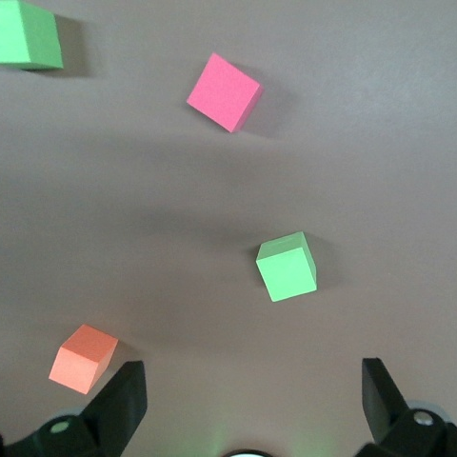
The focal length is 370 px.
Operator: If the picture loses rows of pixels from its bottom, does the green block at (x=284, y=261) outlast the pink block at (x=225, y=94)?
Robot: No.
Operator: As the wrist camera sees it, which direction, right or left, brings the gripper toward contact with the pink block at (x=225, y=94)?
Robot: Left.
